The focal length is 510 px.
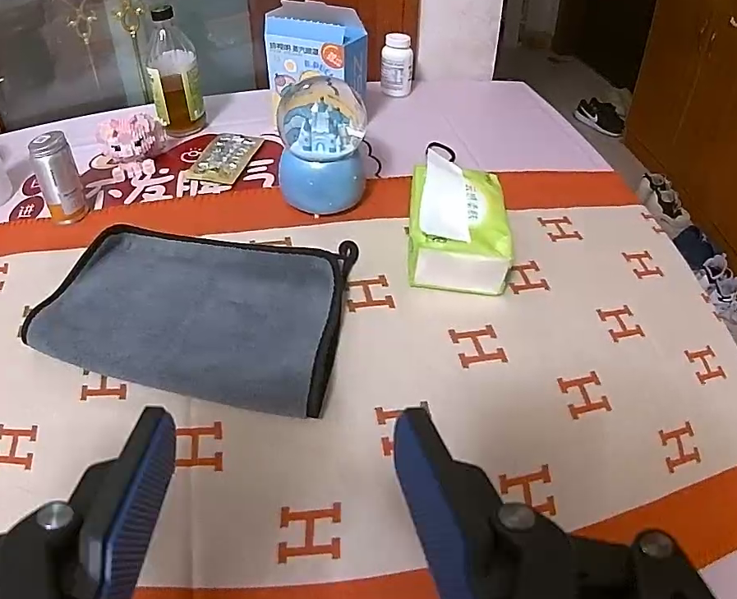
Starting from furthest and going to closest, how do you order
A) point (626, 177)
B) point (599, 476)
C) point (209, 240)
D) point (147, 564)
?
point (626, 177)
point (209, 240)
point (599, 476)
point (147, 564)

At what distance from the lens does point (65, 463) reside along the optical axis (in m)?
0.351

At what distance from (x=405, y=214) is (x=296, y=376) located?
257 millimetres

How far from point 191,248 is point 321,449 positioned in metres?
0.264

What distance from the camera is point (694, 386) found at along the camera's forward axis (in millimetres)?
444

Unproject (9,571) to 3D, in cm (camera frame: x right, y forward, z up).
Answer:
(-5.6, 5.8, -4.6)

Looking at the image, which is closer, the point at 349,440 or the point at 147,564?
the point at 147,564

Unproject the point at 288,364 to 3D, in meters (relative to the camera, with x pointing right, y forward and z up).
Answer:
(-0.068, 0.427, -0.056)

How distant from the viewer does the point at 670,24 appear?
164.9 centimetres

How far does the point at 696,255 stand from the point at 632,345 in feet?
5.143

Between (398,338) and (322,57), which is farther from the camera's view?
(322,57)

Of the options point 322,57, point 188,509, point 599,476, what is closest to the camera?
point 188,509

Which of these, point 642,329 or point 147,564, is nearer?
point 147,564

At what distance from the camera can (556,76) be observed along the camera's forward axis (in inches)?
108.33

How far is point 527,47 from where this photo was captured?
3.055 metres

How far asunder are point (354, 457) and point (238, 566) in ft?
0.410

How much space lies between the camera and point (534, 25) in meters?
3.008

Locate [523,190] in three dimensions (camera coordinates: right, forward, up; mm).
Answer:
(210, 636, 142)

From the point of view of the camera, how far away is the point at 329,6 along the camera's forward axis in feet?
1.872

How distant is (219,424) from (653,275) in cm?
51.6

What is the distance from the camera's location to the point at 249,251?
515mm

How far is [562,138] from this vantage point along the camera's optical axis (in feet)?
2.447

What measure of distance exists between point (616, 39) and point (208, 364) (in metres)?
3.172
